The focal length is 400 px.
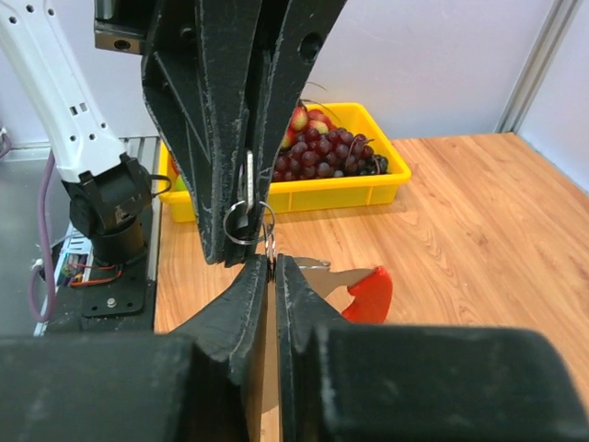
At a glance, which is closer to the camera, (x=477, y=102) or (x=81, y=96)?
(x=81, y=96)

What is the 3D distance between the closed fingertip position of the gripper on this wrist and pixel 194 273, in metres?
0.38

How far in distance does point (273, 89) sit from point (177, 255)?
44.5cm

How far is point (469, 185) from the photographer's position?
69.5cm

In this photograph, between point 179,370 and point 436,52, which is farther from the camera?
point 436,52

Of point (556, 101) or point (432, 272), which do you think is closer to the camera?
point (432, 272)

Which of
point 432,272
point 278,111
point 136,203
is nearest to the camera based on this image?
point 278,111

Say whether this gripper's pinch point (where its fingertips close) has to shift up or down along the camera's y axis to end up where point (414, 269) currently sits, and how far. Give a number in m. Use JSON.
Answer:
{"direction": "down", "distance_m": 0.048}

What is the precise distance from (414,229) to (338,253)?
0.434ft

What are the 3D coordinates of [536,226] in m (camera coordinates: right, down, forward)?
(0.370, 0.009, 0.625)

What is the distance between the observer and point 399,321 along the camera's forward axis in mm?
478

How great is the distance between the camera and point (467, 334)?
35 mm

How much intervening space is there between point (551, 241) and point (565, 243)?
0.065 feet

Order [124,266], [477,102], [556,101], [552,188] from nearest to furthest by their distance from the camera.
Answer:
[124,266] < [552,188] < [556,101] < [477,102]

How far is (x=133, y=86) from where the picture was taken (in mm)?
681

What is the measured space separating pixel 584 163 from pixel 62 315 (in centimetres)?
86.3

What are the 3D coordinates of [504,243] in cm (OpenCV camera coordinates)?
(30.6, 3.3, 59.2)

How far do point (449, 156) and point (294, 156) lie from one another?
0.34 metres

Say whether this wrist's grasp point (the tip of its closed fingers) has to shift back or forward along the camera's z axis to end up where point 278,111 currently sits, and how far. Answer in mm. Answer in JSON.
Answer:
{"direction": "back", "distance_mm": 21}

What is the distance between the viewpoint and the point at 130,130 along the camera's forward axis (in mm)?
732

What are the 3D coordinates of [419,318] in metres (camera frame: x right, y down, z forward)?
(0.149, 0.117, 0.483)

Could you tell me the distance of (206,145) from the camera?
137 millimetres

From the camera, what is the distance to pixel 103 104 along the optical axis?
690 mm

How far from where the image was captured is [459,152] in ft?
2.54

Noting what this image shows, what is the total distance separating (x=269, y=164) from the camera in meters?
0.13

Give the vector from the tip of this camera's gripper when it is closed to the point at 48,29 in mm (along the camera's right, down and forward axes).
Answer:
(-212, -194, 198)

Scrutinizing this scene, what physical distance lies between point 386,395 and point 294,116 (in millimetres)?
605
